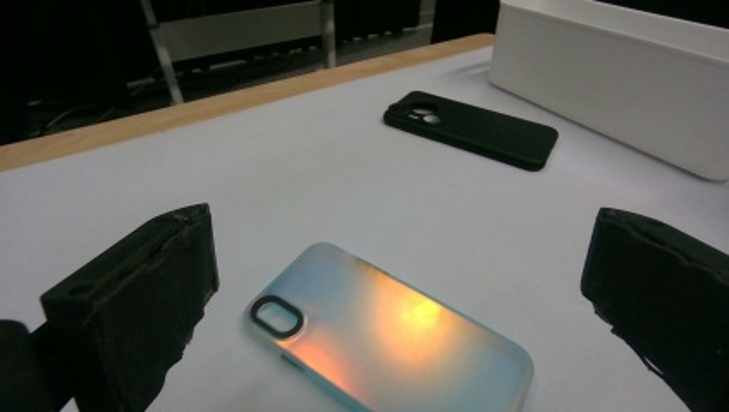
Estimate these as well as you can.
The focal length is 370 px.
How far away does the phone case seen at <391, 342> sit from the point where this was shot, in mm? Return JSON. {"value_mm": 198}
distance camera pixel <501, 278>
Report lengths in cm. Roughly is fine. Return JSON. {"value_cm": 24}
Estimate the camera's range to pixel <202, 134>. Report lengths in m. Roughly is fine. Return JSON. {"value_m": 0.36}
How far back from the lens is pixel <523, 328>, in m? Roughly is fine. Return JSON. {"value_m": 0.21}
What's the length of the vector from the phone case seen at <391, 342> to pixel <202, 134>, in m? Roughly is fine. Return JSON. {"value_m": 0.28}
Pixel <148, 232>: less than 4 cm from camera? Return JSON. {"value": false}
